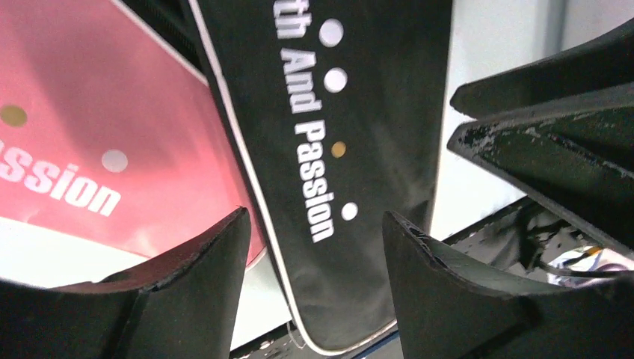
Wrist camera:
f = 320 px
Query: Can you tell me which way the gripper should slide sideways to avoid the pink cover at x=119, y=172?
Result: right
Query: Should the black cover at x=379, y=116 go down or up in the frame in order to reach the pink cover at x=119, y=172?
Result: down
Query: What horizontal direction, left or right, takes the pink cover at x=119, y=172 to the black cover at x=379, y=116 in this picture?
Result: right
